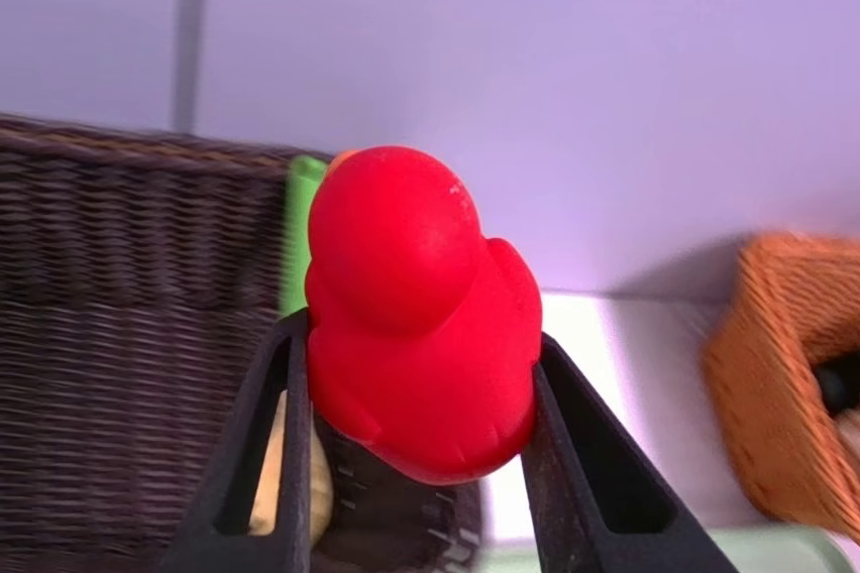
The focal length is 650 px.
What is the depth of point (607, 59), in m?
0.27
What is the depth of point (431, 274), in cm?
9.2
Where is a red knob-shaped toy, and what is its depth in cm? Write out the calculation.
Location: (417, 312)
Opposite edges: (423, 152), (423, 482)
Size in the image = 482 − 152 = 330 px
True size ≈ 5.1 cm
Distance = focal length × true size ÷ size in the image = 650 × 5.1 ÷ 330 = 10.0 cm
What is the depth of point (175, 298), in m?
0.35
